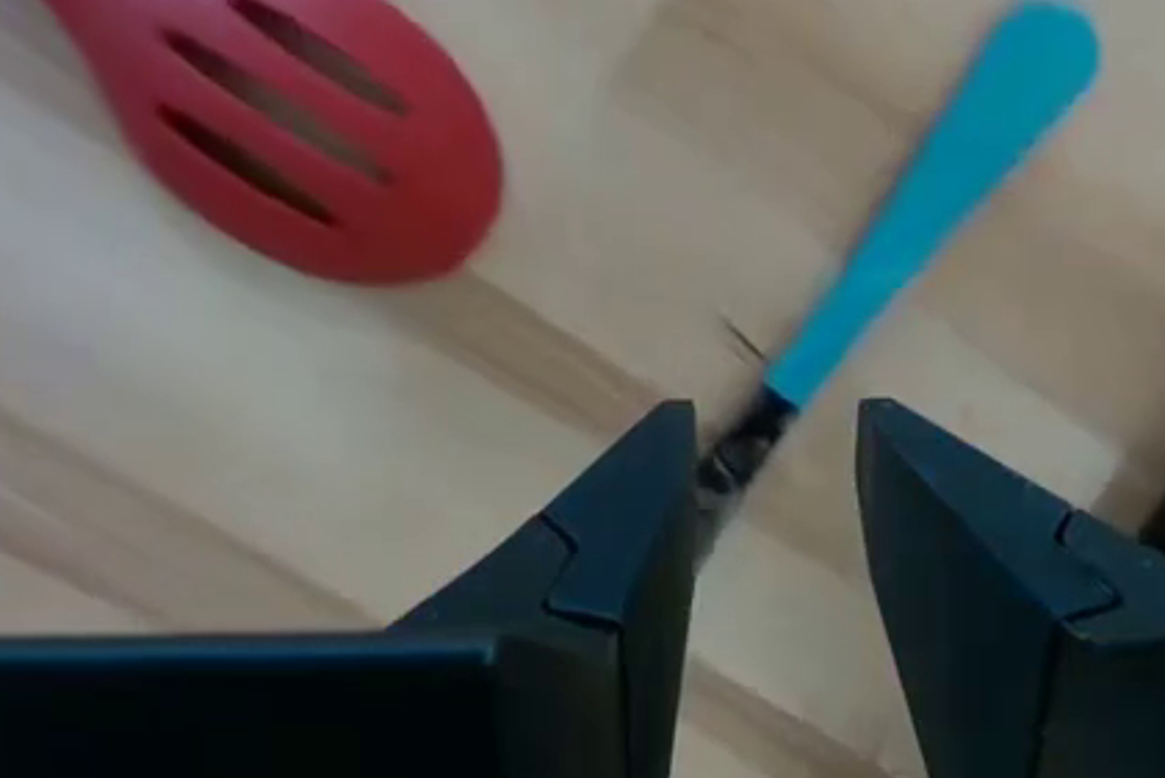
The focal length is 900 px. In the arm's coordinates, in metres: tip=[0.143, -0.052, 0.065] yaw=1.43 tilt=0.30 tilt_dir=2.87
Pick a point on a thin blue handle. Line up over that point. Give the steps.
Thin blue handle: pixel (1036, 62)
Going straight down, the gripper lands at: (748, 358)
Offset right in the image ≈ 0.060 m
Offset up in the image ≈ 0.061 m
Image right, in the arm's axes = (cos(yaw), sin(yaw)) = (cos(1.43), sin(1.43)) = (0.140, 0.990)
Image up, in the arm's axes = (-sin(yaw), cos(yaw)) = (-0.990, 0.140)
Move = offset right · image right + offset up · image up = 0.060 · (0.140, 0.990) + 0.061 · (-0.990, 0.140) = (-0.052, 0.068) m
Target = tip + move = (0.143, -0.052) + (-0.052, 0.068) = (0.091, 0.016) m
Length of the move = √((-0.052)² + 0.068²) = 0.086 m
Lined up to begin with (within 0.02 m)? 0.086 ≥ 0.02, so no
